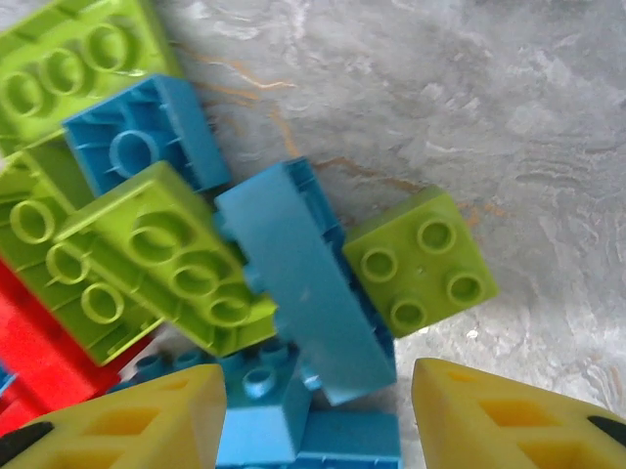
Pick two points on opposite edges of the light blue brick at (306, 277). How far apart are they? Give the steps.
True size ≈ 6.3 cm
Edge pixels: (255, 175), (365, 395)
Size in the image = √((365 - 255)² + (395 - 175)²) = 246 px
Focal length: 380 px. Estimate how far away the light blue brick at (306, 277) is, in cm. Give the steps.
Depth = focal length · true size / size in the image = 380 · 6.3 / 246 = 9.7 cm
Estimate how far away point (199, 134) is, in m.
0.107
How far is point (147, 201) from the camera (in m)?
0.091
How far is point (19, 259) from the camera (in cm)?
11.6
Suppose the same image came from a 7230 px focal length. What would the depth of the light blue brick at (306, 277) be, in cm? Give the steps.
Depth = focal length · true size / size in the image = 7230 · 6.3 / 246 = 185.2 cm
